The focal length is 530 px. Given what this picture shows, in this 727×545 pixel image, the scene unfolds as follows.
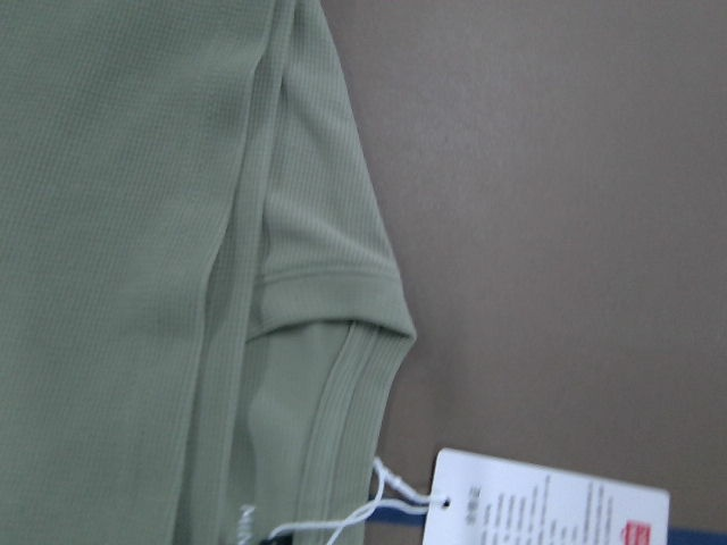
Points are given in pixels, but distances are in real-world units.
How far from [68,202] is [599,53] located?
9.90 inches

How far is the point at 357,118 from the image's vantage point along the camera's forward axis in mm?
230

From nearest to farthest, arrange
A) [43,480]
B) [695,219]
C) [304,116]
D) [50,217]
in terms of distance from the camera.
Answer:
1. [43,480]
2. [50,217]
3. [304,116]
4. [695,219]

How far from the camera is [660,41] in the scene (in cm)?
26.9

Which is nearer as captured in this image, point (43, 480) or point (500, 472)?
point (43, 480)

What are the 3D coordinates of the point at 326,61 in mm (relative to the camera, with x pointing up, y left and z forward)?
(93, 17, 232)

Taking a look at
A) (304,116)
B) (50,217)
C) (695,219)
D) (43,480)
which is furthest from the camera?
(695,219)

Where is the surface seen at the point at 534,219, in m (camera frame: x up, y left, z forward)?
(0.023, -0.076, 0.235)

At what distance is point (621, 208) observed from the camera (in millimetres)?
244

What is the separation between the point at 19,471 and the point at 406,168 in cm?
18.4

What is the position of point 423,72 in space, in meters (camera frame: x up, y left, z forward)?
(0.091, -0.027, 0.241)

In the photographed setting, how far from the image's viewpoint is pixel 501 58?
0.821 ft

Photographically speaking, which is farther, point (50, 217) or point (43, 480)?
point (50, 217)

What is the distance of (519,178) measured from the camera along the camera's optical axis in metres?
0.24

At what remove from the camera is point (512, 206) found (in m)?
0.23

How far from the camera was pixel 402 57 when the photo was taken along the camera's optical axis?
0.24 metres

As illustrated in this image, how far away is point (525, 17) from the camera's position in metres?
0.26

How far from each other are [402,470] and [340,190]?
115 millimetres

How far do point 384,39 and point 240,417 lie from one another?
177mm

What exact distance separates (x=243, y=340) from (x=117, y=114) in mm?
106

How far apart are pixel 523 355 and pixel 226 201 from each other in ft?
0.45

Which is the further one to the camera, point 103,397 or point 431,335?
point 431,335

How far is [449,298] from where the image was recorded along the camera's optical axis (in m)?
0.22
